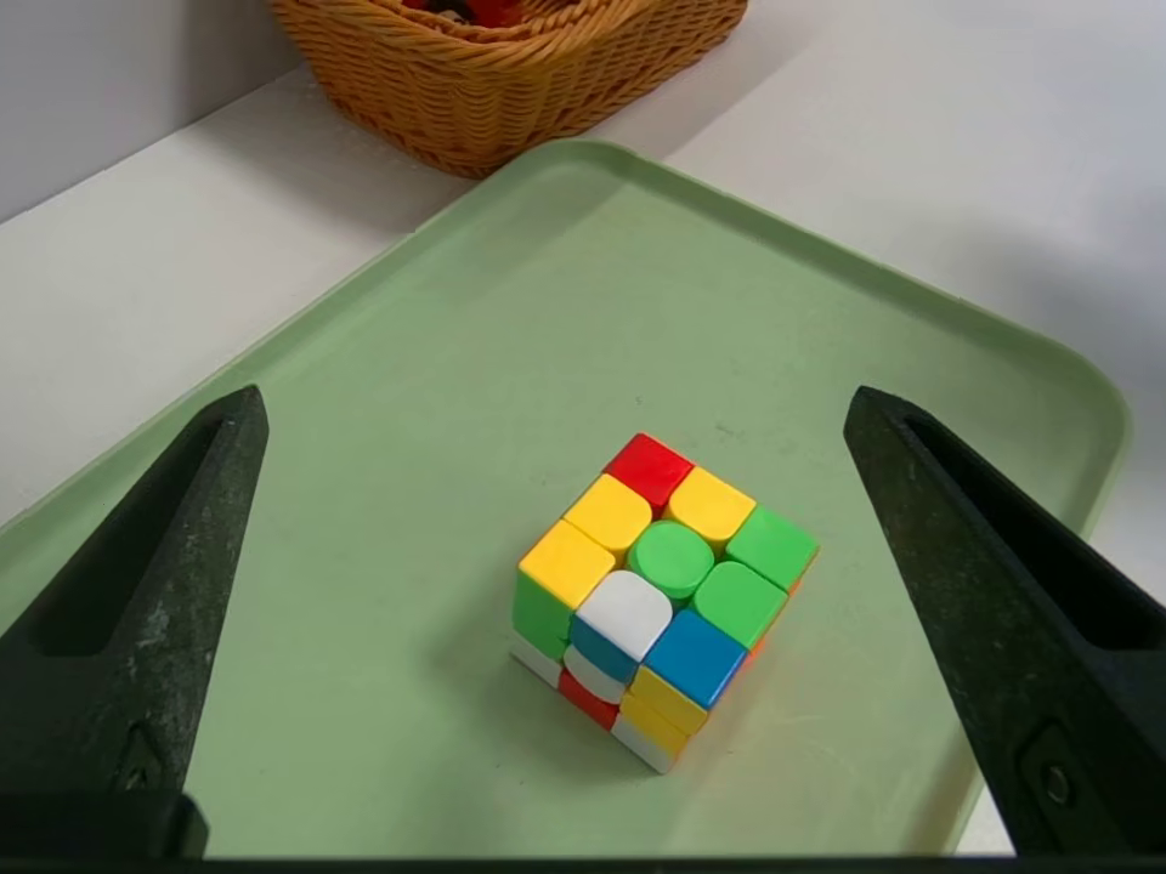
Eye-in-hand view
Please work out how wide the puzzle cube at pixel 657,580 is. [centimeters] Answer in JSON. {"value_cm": 5.4}
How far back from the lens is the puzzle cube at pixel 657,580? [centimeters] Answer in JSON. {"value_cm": 18.7}
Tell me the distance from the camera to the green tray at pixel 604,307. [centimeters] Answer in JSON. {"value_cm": 32.1}
